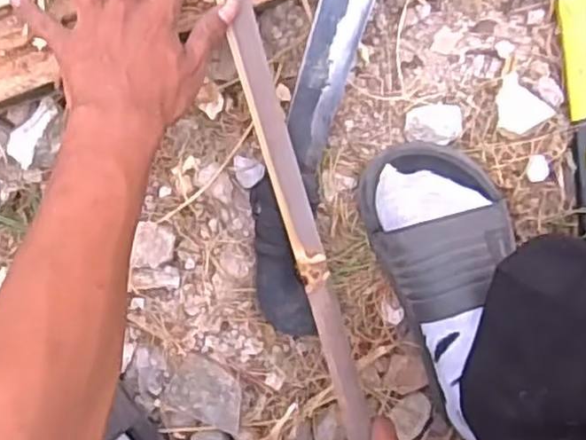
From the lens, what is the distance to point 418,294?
53.3 centimetres

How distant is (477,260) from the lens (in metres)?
0.530

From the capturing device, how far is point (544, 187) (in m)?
0.573

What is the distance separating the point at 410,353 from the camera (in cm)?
60.6

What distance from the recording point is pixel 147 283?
574 millimetres

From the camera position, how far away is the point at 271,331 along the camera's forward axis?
1.958ft

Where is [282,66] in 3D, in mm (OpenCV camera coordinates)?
(-10, -123, 543)

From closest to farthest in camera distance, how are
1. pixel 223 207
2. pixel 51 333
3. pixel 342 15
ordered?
pixel 51 333 → pixel 342 15 → pixel 223 207

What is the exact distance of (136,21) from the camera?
43.2cm

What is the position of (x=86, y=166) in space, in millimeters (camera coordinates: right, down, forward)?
(-113, -29, 363)

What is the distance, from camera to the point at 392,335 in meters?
0.595

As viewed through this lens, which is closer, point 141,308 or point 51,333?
point 51,333

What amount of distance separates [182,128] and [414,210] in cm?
19.4

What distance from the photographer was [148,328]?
593 mm

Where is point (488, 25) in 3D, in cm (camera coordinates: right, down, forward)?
(15.4, -15.6, 56.0)

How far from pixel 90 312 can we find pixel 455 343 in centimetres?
29.3

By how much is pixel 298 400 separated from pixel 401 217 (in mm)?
188

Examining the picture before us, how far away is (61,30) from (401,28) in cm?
27.3

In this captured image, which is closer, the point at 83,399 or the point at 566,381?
the point at 83,399

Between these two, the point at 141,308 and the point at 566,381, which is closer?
the point at 566,381

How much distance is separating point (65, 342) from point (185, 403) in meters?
0.322

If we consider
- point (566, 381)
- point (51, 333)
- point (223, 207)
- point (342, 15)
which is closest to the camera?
point (51, 333)
